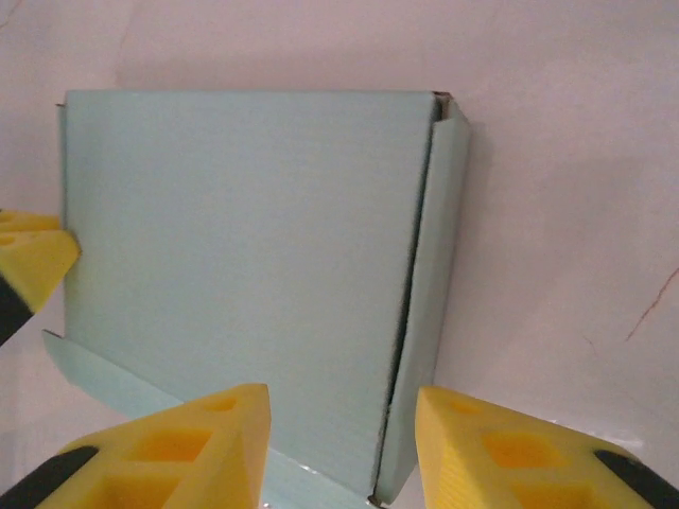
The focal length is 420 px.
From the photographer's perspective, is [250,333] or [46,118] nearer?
[250,333]

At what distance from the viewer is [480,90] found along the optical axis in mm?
141

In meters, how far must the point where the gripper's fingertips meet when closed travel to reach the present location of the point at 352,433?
0.06

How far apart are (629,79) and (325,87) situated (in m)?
0.10

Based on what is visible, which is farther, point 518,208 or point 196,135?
point 196,135

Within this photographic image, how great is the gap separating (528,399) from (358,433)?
6.1cm

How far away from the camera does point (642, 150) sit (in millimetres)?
121

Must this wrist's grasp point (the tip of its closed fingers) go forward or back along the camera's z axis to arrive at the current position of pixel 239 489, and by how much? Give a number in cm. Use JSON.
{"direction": "back", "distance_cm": 2.5}

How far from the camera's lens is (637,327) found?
127 millimetres

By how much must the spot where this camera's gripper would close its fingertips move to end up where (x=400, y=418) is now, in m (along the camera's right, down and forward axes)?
(0.019, 0.020, 0.041)

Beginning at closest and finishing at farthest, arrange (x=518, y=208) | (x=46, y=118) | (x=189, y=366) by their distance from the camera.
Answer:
(x=518, y=208), (x=189, y=366), (x=46, y=118)

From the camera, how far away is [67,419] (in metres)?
0.31

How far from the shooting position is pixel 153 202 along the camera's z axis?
184 millimetres

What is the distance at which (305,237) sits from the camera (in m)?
0.14

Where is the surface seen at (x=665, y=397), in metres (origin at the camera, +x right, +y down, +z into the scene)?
(0.100, 0.043, 0.125)

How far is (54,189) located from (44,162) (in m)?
0.02

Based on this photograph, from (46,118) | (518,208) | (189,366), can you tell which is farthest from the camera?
(46,118)

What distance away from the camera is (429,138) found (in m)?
0.12

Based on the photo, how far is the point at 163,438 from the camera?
0.07 meters

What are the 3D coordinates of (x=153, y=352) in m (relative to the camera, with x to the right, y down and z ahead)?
(-0.086, 0.046, 0.194)

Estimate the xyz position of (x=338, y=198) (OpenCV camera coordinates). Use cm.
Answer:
(0.0, -1.8, 13.4)

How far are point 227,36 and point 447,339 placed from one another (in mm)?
164

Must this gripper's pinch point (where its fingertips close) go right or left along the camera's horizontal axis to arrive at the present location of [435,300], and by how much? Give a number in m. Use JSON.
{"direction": "right", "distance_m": 0.031}

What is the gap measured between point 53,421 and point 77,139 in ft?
0.77

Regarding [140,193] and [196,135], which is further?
[140,193]

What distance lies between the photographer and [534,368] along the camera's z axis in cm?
14.3
